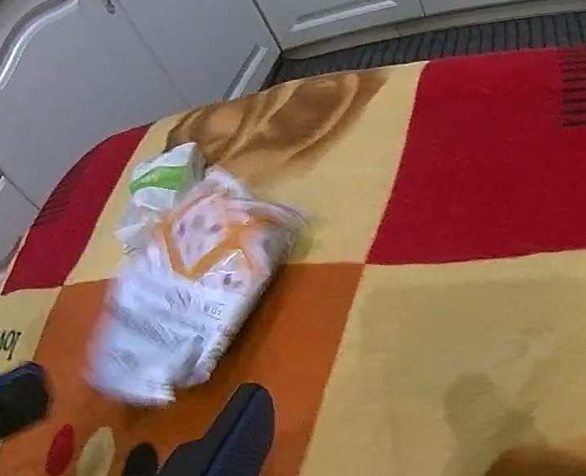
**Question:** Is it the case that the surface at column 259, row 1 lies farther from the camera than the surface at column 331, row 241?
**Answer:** yes

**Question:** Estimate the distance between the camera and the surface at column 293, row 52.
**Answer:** 1476 mm

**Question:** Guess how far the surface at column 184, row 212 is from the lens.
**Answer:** 262 mm

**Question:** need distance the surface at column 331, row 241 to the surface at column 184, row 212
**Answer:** 80 mm

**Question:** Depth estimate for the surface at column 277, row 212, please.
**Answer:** 250 mm

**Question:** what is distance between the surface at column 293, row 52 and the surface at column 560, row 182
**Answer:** 1393 mm

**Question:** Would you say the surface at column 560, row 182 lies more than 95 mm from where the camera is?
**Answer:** yes

